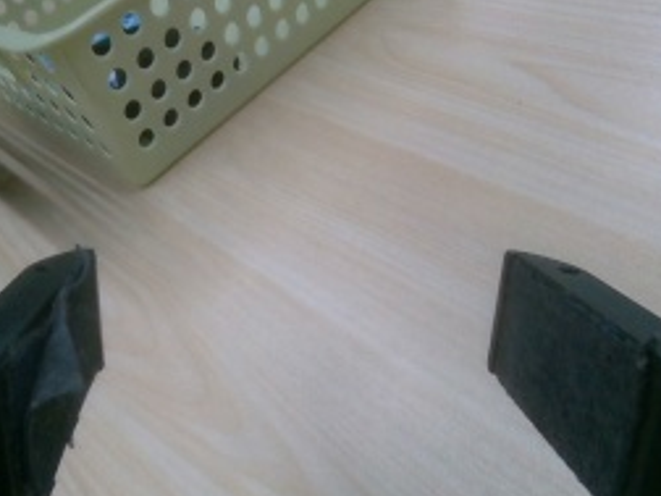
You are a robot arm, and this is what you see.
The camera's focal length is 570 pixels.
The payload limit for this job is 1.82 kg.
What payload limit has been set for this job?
The payload limit is 1.82 kg.
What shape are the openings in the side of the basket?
The openings are round.
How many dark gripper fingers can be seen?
Two gripper fingers
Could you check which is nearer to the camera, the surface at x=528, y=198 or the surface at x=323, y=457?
Should be the surface at x=323, y=457.
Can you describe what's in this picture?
A pale green plastic basket with holes in its sides sits on a light wood-grain surface, with the dark fingers of a gripper in the foreground.
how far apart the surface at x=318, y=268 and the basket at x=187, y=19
It comes to 4.6 in.
